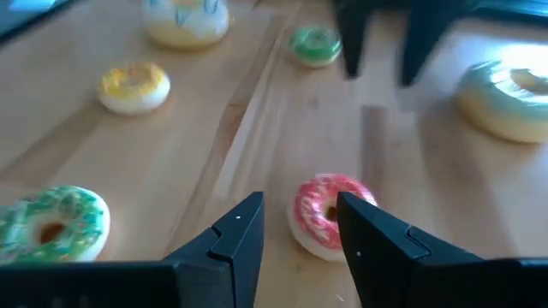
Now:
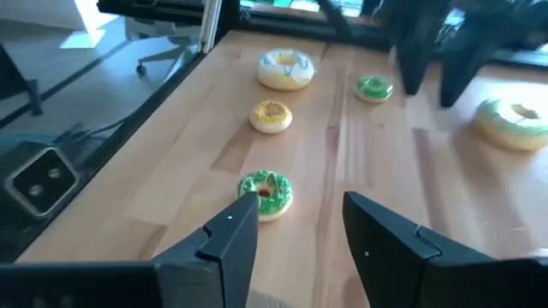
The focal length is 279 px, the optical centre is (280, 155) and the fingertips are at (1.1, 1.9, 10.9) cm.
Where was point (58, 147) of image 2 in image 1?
out of view
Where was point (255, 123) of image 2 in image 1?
[102, 99]
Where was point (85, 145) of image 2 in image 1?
out of view
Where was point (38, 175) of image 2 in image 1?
out of view
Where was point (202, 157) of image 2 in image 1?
out of view
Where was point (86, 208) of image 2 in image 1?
out of view
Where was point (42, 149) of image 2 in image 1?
out of view
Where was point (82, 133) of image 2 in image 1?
out of view
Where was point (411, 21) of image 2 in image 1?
out of view
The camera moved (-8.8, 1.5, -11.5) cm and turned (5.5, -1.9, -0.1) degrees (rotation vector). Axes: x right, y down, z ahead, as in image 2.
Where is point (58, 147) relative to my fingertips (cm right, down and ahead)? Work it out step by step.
Same point in image 1: out of view, so can't triangulate
Estimated depth: about 22.3 cm
Right of the camera: about -18.0 cm
Down from the camera: about -0.6 cm
From the fingertips = (right, down, depth) - fingertips = (-18.0, -0.6, 22.3) - (1.1, 1.9, 10.9) = (-19.1, -2.5, 11.4) cm
Would the fingertips close on that exact spot? no
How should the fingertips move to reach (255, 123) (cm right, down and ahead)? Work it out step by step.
Same point in image 1: (102, 99)
Lens distortion: small
With the camera's turn undone = (102, 99) rotated by (-5.5, 1.9, 0.1) degrees = (117, 127)
Parallax in x = 117 - 255 = -138 px
Pixels from centre = 117 - 280 = -163 px
Depth = (focal length * move right - pixels from centre * move ahead) / parallax = (279 * (-8.8) - (-163) * (-11.5)) / (-138) = (-2455.2 - 1874.5) / (-138) = -4329.7 / (-138) = 31.4 cm
Right of the camera = (x - centre x) * depth / focal length = (255 - 280) * 31.4 / 279 = -2.8 cm
Down from the camera = (y - centre y) * depth / focal length = (123 - 155) * 31.4 / 279 = -3.6 cm
From the fingertips = (right, down, depth) - fingertips = (-2.8, -3.6, 31.4) - (1.1, 1.9, 10.9) = (-3.9, -5.5, 20.5) cm
Would the fingertips close on that exact spot? no
